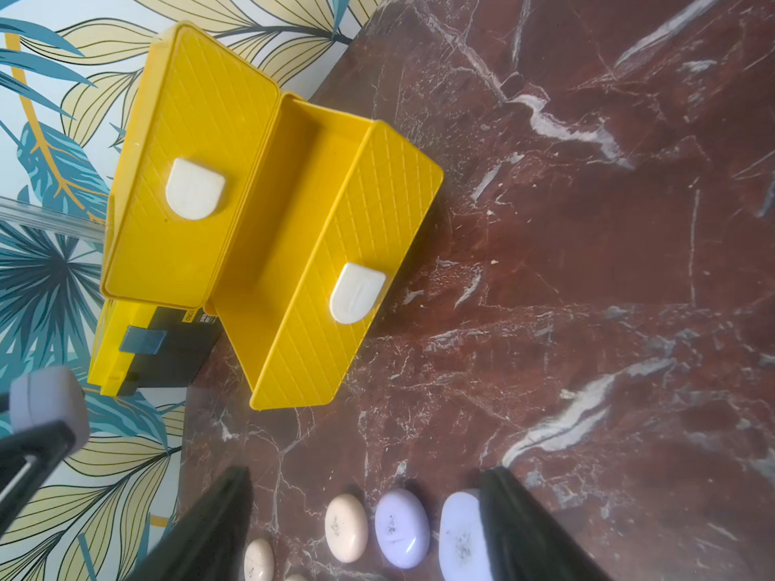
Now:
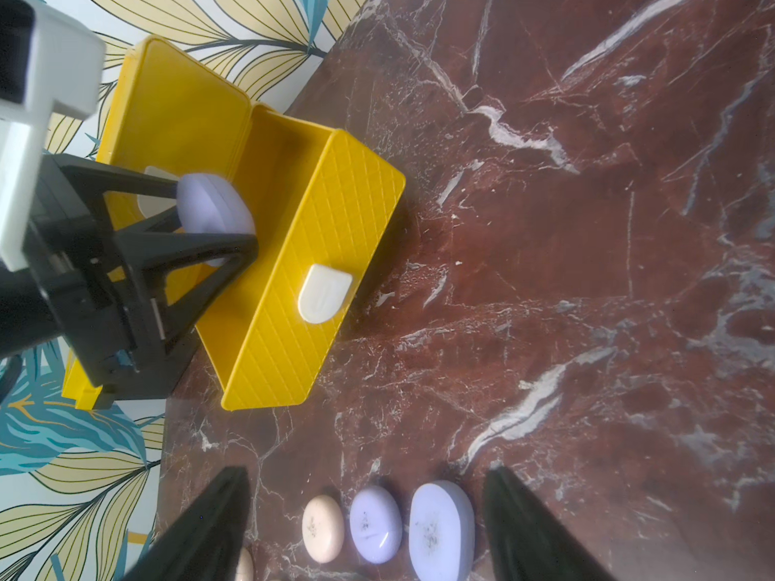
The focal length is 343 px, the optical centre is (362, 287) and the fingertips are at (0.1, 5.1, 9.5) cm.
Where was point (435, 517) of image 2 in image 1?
[468, 527]
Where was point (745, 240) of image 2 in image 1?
out of view
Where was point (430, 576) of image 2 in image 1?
out of view
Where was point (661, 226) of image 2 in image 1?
[732, 228]
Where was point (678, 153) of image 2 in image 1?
[755, 147]
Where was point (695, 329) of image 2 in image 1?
[771, 344]
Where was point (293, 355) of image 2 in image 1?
[323, 356]
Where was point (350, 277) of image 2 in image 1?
[383, 276]
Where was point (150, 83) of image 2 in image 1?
[180, 72]
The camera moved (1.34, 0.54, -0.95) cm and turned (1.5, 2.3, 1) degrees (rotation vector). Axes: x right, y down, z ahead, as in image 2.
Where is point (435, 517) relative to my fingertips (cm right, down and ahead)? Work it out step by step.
Match in image 1: (468, 527)
Lens distortion: small
Without the rotation = (468, 527) rotated by (-1.5, -2.3, -1) degrees = (459, 536)
Shift in x = 459 - 435 = 24 px
Pixels from centre = 459 - 362 = 97 px
Depth = (focal length · move right - pixels from centre · move ahead) / shift = (343 · 1.34 - 97 · (-0.95)) / 24 = (459.62 - (-92.15)) / 24 = 551.77 / 24 = 23.0 cm
Right of the camera ≈ 4.9 cm
Down from the camera ≈ 14.4 cm
Offset = (right, down, depth) - fingertips = (4.9, 14.4, 23.0) - (0.1, 5.1, 9.5) = (4.8, 9.3, 13.5) cm
Is that point where the fingertips would close? no
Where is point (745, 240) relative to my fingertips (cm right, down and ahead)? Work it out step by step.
Match in image 1: out of view, so can't triangulate
Depth ≈ 16.9 cm
Right of the camera = (x - centre x) · depth / focal length = (745 - 362) · 16.9 / 343 = 18.9 cm
Down from the camera = (y - centre y) · depth / focal length = (240 - 287) · 16.9 / 343 = -2.3 cm
Offset = (right, down, depth) - fingertips = (18.9, -2.3, 16.9) - (0.1, 5.1, 9.5) = (18.8, -7.4, 7.4) cm
Is that point where the fingertips would close? no
